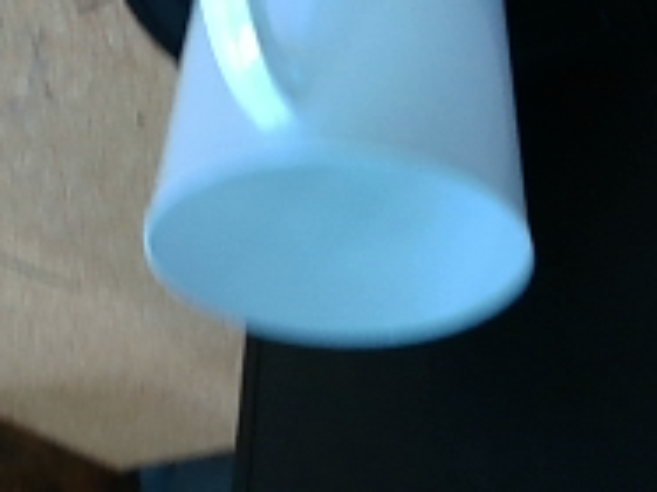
The range from the camera to pixel (556,275) is 24.3 centimetres.
The range from the camera to pixel (324,216) is 23.8 centimetres.
The range from the camera to pixel (5,430) is 60.1 centimetres.
The range from the camera to pixel (131,65) is 32.8 centimetres.
The range from the camera to pixel (630,486) is 21.4 centimetres.
The range from the camera to pixel (314,388) is 26.3 centimetres.
Measured in 3D, the distance from pixel (560,117) to pixel (131,65) is 13.6 centimetres.
Relative to the camera, pixel (560,117) sits at a depth of 26.4 centimetres.
